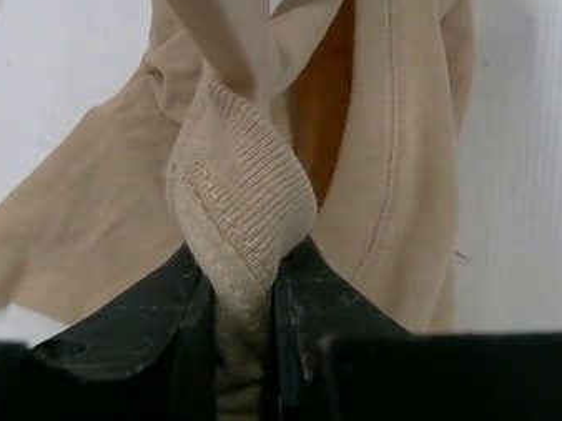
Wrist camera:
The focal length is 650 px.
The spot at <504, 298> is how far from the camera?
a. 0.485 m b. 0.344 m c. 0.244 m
b

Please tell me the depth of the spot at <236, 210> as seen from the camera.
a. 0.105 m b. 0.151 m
a

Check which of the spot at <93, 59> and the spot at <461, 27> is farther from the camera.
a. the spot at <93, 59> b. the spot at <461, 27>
a

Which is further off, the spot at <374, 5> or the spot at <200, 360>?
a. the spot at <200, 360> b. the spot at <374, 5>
b

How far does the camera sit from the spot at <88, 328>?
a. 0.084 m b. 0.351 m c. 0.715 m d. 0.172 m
a

